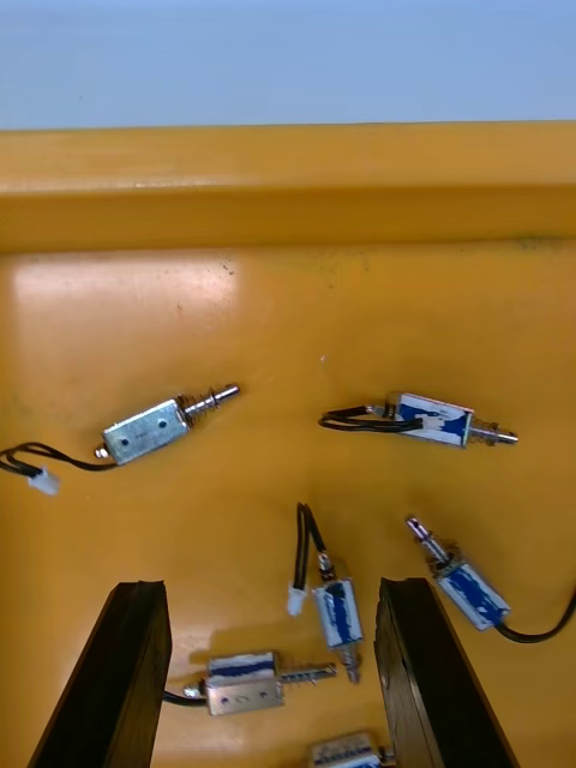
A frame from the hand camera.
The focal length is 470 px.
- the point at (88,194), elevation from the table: 7 cm
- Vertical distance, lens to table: 18 cm
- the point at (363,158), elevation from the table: 7 cm
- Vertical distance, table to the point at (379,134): 7 cm
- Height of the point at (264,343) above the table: 0 cm
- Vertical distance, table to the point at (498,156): 7 cm
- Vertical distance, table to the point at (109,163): 7 cm
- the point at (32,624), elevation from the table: 0 cm
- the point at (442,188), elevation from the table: 6 cm
